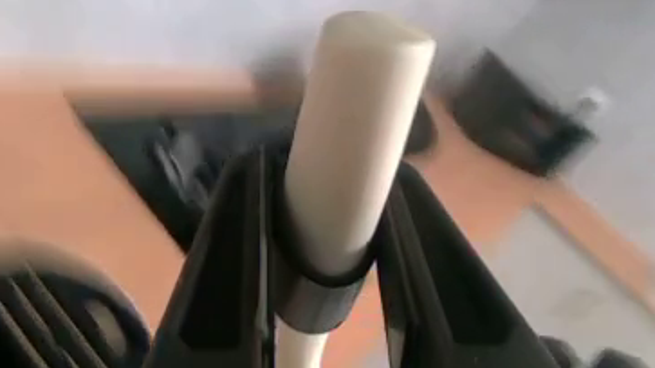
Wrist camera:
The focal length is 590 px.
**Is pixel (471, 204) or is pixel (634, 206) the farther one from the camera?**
Pixel (634, 206) is further.

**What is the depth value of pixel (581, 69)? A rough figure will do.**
6 feet.

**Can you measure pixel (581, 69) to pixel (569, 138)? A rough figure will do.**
Straight line: 1 foot.

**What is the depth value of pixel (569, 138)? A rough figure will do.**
Around 5 feet.

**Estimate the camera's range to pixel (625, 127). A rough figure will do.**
Looks like 6 feet.

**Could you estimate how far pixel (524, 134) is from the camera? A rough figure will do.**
Estimated at 5 feet.

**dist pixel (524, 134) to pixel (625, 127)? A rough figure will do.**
Just about 1 foot.

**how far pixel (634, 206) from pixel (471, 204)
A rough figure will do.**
It comes to 2 feet.

